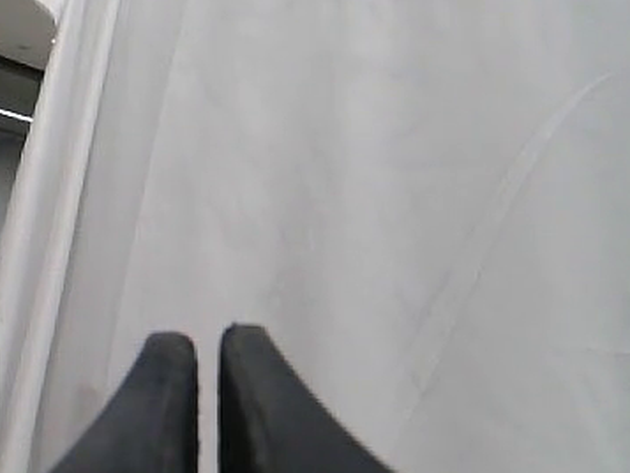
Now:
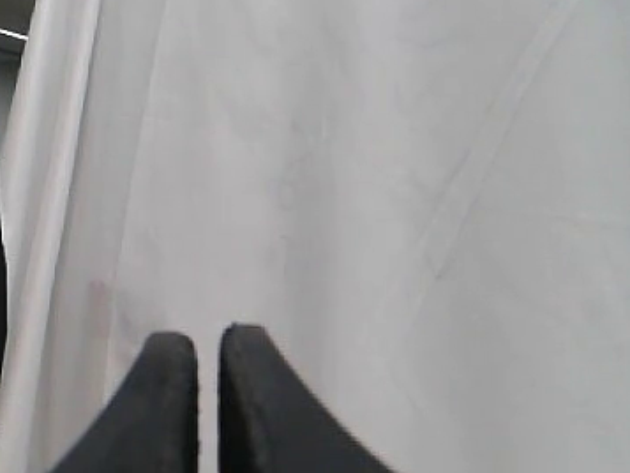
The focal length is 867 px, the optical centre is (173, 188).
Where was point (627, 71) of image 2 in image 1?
[601, 202]
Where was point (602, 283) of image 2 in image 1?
[582, 409]
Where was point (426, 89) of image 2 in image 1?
[410, 209]
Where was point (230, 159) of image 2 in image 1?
[220, 269]
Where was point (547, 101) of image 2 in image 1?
[526, 227]
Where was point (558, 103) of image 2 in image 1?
[536, 229]
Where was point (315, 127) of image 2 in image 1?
[303, 241]
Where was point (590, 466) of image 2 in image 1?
out of view
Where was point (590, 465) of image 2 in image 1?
out of view
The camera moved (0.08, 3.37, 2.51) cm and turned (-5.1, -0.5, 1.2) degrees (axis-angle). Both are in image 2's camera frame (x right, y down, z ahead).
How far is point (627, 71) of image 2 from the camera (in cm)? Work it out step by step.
Same point in image 1: (601, 202)
Lens distortion: small
Without the rotation = (601, 202) rotated by (5.1, 0.5, -1.2) degrees = (611, 115)
Shift in y = 115 - 71 = 44 px
Pixels from centre = 115 - 188 = -73 px
Depth = (focal length * move down - pixels from centre * move ahead) / shift = (867 * 3.37 - (-73) * 2.51) / 44 = (2921.79 - (-183.23)) / 44 = 3105.02 / 44 = 70.6 cm
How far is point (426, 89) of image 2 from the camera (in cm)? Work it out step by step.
Same point in image 1: (410, 209)
Lens distortion: small
Without the rotation = (410, 209) rotated by (5.1, 0.5, -1.2) degrees = (418, 127)
Shift in y = 127 - 89 = 38 px
Pixels from centre = 127 - 188 = -61 px
Depth = (focal length * move down - pixels from centre * move ahead) / shift = (867 * 3.37 - (-61) * 2.51) / 38 = (2921.79 - (-153.11)) / 38 = 3074.9 / 38 = 80.9 cm
